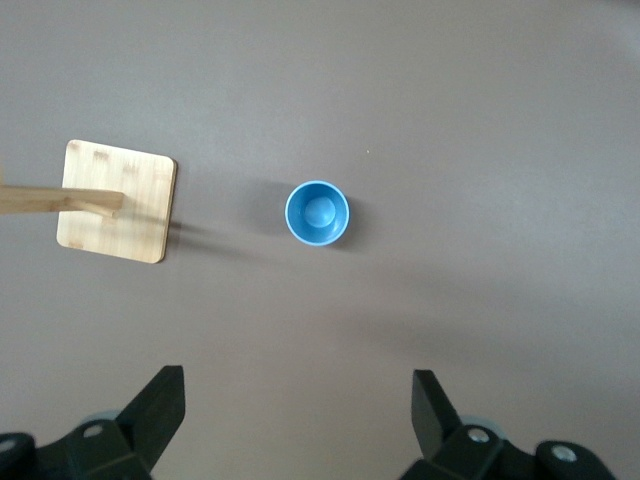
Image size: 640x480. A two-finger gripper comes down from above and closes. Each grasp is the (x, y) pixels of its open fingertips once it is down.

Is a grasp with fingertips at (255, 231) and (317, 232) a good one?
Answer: No

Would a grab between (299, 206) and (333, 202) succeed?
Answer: No

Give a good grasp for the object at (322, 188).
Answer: [[317, 247], [334, 183]]

